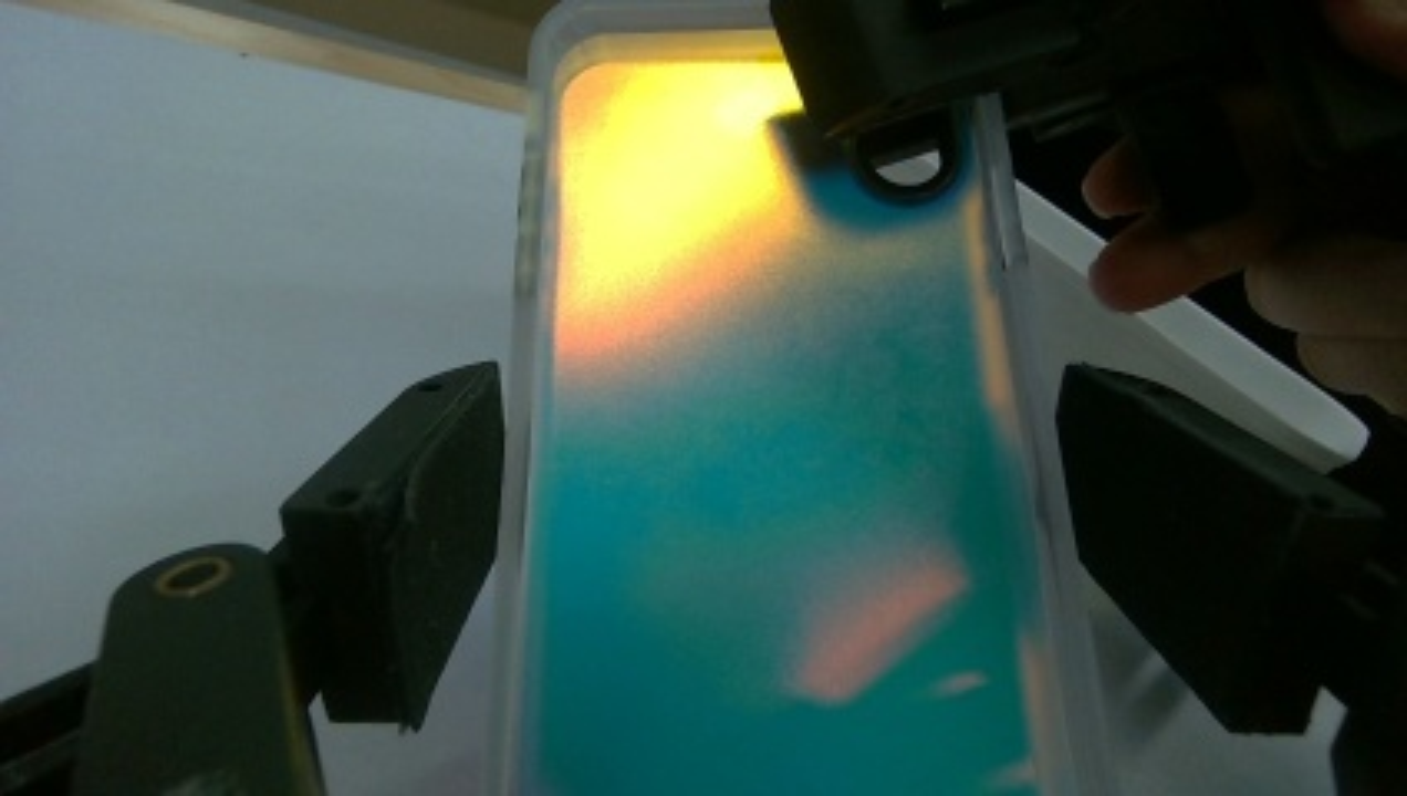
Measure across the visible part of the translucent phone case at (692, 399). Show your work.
Physical size: about 6.1 cm
Edge pixels: (516, 399), (1017, 399)
Apparent size = 1017 - 516 = 501 px
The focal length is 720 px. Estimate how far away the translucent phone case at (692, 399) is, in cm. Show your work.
Depth = focal length * physical size / apparent size = 720 * 6.1 / 501 = 8.8 cm
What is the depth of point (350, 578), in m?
0.066
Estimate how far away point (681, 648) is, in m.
0.077
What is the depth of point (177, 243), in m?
0.199
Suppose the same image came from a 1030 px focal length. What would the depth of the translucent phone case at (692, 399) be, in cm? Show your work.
Depth = focal length * physical size / apparent size = 1030 * 6.1 / 501 = 12.5 cm
